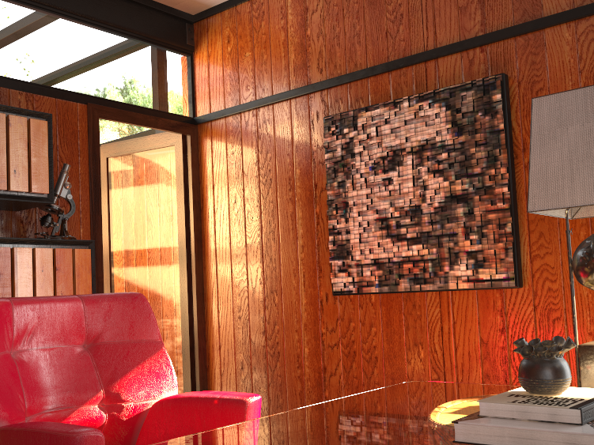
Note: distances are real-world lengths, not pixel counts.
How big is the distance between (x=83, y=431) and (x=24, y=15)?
2.48 m

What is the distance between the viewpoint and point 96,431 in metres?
1.48

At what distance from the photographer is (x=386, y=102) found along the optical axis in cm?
321

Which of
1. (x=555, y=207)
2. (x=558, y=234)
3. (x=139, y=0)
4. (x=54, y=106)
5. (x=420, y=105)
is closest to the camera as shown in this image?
(x=555, y=207)

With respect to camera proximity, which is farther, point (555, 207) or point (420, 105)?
point (420, 105)

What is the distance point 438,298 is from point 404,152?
25.9 inches

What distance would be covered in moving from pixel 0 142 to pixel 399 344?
1905mm

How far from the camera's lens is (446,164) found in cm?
300

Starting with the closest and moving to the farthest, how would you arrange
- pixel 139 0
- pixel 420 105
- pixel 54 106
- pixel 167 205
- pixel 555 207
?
pixel 555 207 < pixel 420 105 < pixel 54 106 < pixel 139 0 < pixel 167 205

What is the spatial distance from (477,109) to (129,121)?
5.90 ft

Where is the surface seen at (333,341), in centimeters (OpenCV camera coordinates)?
(18, 58, 341)

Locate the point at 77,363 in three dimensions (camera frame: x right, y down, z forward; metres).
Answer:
(-0.66, 0.43, 2.09)

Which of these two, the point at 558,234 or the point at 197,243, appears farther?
the point at 197,243

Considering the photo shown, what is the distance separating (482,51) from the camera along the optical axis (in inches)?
118

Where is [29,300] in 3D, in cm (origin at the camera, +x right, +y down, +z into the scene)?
(-78, 23, 202)

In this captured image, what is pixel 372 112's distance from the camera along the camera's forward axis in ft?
10.7

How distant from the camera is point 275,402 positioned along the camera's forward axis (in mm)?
3615

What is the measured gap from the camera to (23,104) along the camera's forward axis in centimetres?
323

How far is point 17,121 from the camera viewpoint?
2.85 m

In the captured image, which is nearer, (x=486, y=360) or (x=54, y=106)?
(x=486, y=360)

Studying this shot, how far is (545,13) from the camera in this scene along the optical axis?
9.32ft

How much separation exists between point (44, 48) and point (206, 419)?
223 cm

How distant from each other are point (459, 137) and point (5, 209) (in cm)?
198
